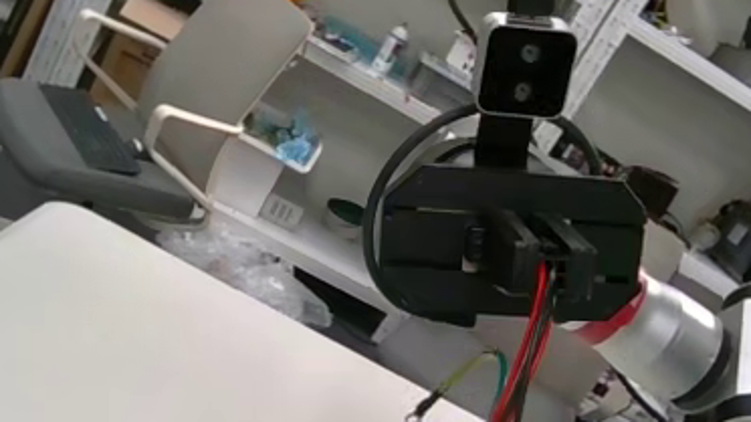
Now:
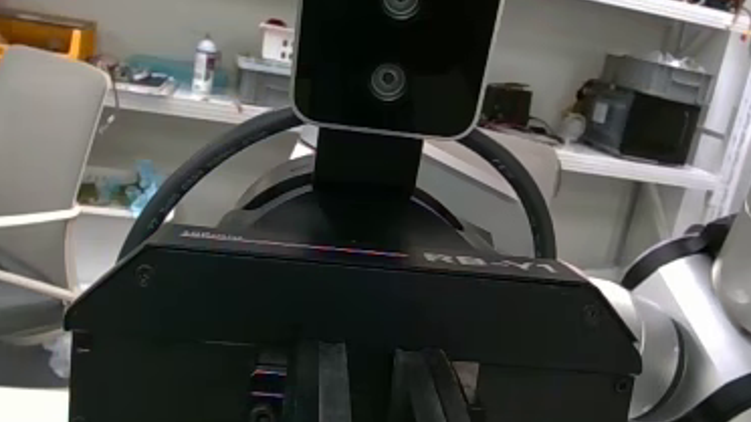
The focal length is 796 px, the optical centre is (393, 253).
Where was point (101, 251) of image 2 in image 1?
[242, 174]
